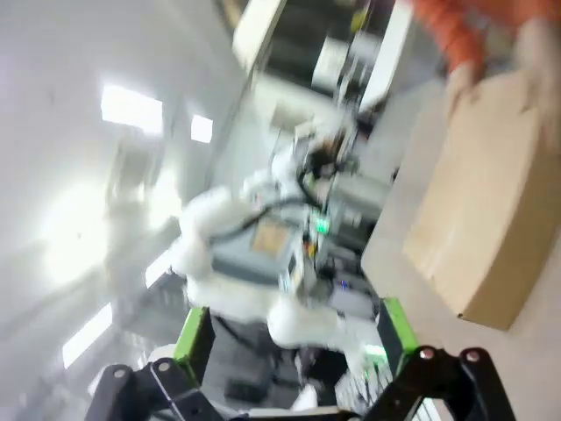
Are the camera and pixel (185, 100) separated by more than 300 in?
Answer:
no
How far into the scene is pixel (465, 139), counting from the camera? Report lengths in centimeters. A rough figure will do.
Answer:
about 45 cm
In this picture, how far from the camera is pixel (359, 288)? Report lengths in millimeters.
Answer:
about 2354 mm
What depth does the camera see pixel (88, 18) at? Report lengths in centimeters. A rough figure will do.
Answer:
about 139 cm
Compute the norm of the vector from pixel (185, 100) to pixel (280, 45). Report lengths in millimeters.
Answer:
about 2531 mm
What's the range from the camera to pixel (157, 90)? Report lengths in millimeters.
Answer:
about 2597 mm
